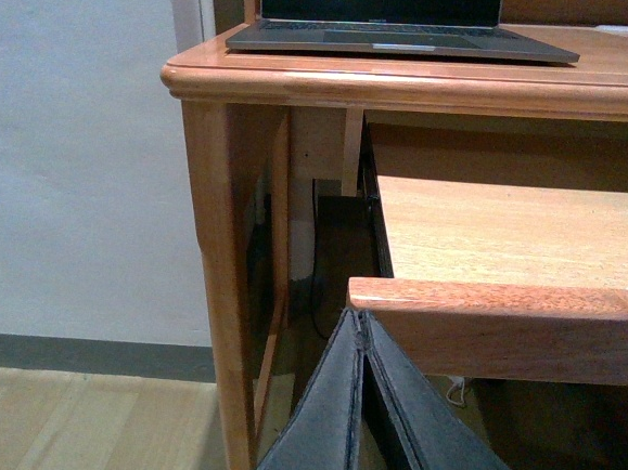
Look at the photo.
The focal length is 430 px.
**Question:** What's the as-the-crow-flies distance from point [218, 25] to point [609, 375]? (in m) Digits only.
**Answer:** 0.65

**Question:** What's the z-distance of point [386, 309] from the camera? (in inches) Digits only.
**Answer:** 8

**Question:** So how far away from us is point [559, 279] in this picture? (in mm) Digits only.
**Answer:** 243

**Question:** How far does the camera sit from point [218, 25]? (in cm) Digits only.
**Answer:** 64

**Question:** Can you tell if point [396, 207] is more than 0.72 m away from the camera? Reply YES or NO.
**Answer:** NO

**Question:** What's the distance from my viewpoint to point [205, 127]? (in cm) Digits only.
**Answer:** 35

